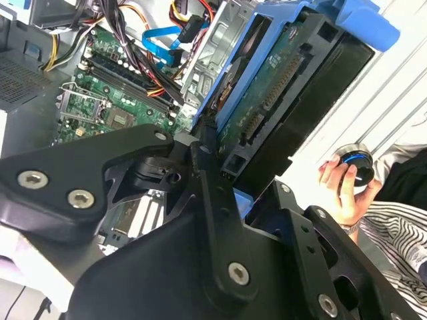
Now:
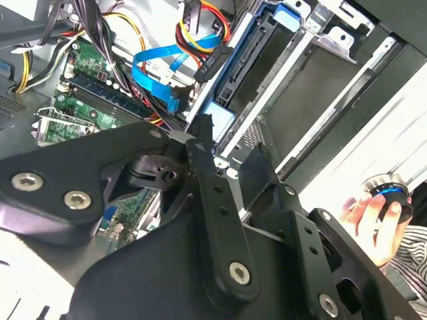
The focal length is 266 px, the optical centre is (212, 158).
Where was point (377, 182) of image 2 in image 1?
[346, 150]
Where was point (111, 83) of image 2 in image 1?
[121, 63]
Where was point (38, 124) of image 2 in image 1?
[61, 96]
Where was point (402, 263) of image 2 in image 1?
[382, 239]
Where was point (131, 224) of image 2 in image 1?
hidden
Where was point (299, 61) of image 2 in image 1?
hidden
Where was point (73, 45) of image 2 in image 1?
[92, 31]
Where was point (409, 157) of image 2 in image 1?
[372, 129]
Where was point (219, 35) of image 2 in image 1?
[206, 20]
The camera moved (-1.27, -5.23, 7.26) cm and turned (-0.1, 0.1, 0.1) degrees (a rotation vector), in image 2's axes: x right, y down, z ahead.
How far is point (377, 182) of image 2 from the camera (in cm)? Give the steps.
Same point in image 1: (346, 150)
Lens distortion: small
With the camera's turn undone = (346, 150) rotated by (0.1, -0.1, -0.1) degrees = (345, 149)
Parallax in y = 149 - 182 = -33 px
Pixels from centre = 149 - 158 = -9 px
Depth = (focal length × move down - pixels from centre × move ahead) / parallax = (266 × (-5.23) - (-9) × 7.26) / (-33) = (-1391.18 - (-65.34)) / (-33) = -1325.84 / (-33) = 40.2 cm
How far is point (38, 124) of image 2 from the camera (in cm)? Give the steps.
Same point in image 1: (61, 96)
Lens distortion: small
With the camera's turn undone = (61, 96) rotated by (0.1, -0.1, -0.1) degrees = (60, 96)
Parallax in y = 96 - 124 = -28 px
Pixels from centre = 96 - 158 = -62 px
Depth = (focal length × move down - pixels from centre × move ahead) / parallax = (266 × (-5.23) - (-62) × 7.26) / (-28) = (-1391.18 - (-450.12)) / (-28) = -941.06 / (-28) = 33.6 cm
